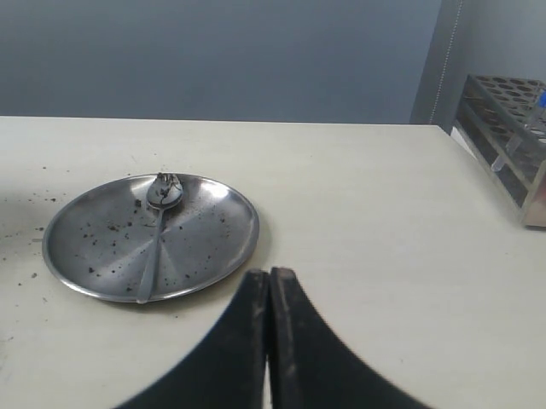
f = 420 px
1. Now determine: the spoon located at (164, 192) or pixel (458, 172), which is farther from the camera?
Pixel (458, 172).
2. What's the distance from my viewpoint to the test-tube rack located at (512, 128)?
52 cm.
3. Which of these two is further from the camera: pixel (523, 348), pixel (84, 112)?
Pixel (84, 112).
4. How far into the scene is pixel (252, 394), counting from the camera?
6 cm.
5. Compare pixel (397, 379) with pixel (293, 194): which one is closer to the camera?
Pixel (397, 379).
